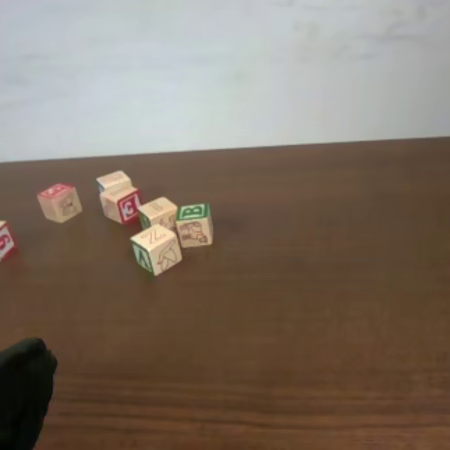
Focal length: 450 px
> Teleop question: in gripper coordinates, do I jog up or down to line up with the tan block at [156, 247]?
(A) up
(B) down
B
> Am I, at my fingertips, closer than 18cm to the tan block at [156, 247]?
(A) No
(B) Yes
A
